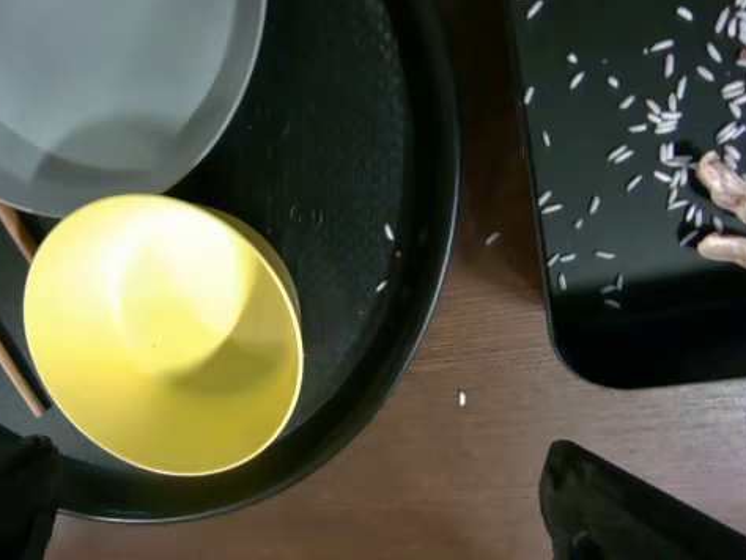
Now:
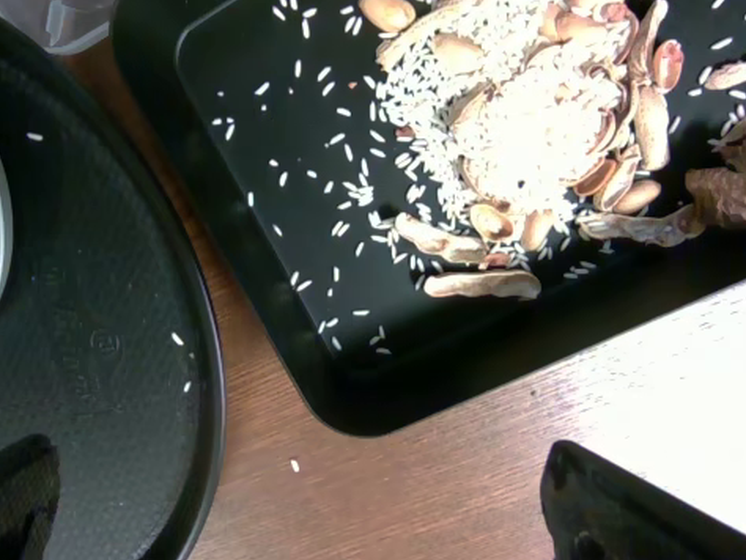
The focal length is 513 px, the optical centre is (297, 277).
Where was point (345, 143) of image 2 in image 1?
[669, 54]
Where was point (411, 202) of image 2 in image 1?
[720, 142]
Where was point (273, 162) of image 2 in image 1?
[572, 58]
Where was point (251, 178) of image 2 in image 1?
[539, 70]
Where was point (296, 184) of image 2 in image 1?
[590, 90]
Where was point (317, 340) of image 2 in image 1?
[545, 271]
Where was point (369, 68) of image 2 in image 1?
out of view
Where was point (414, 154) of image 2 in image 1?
out of view
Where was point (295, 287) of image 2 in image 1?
[541, 208]
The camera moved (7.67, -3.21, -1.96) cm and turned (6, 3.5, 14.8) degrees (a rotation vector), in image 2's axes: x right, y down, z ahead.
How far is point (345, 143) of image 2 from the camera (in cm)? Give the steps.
In image 1: (669, 54)
Lens distortion: small
Without the rotation = (669, 54) rotated by (-6, -3.5, -14.8) degrees = (552, 46)
Shift in x = 552 - 345 = 207 px
Pixels from centre = 552 - 297 = 255 px
Depth = (focal length · move right - pixels from centre · move ahead) / shift = (513 · 7.67 - 255 · (-1.96)) / 207 = (3934.71 - (-499.8)) / 207 = 4434.51 / 207 = 21.4 cm
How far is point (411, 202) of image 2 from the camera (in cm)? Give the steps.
In image 1: (720, 142)
Lens distortion: small
Without the rotation = (720, 142) rotated by (-6, -3.5, -14.8) degrees = (621, 111)
Shift in x = 621 - 411 = 210 px
Pixels from centre = 621 - 297 = 324 px
Depth = (focal length · move right - pixels from centre · move ahead) / shift = (513 · 7.67 - 324 · (-1.96)) / 210 = (3934.71 - (-635.04)) / 210 = 4569.75 / 210 = 21.8 cm
